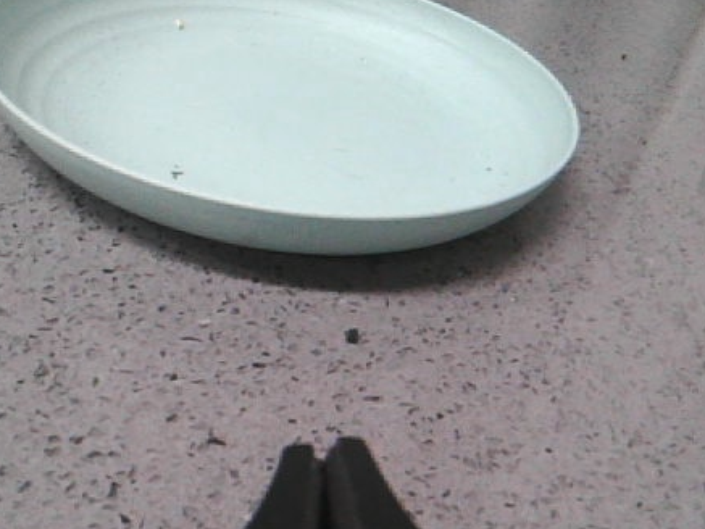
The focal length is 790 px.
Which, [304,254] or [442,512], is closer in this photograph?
[442,512]

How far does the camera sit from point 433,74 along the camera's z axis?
0.337 metres

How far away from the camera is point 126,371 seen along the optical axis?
0.595 ft

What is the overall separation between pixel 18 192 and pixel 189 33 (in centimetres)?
13.1

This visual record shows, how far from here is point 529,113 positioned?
0.302m

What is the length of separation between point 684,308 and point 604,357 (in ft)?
0.143

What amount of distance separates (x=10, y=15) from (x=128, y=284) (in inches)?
4.94

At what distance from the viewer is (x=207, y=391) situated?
0.595 ft

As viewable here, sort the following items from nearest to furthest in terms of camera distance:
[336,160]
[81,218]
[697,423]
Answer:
[697,423] → [81,218] → [336,160]

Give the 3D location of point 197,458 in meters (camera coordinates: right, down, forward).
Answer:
(-0.033, 0.041, 0.165)

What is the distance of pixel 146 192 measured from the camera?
20.1 centimetres

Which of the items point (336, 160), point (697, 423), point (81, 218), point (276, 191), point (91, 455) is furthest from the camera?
point (336, 160)

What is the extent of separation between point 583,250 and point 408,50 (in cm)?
13.2

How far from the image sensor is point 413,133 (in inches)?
11.86

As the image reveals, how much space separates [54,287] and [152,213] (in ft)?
0.103

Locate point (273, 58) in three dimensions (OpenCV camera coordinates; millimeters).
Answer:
(-33, -85, 329)

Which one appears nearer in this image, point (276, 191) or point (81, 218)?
point (81, 218)

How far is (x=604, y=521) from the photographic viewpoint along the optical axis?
17.3 centimetres

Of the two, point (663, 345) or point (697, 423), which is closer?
point (697, 423)

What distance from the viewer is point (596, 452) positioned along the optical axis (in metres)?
0.189

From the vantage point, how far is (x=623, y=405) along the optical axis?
20.4cm

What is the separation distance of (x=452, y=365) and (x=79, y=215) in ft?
0.374

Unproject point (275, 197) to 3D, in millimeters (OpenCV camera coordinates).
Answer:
(-24, -21, 249)
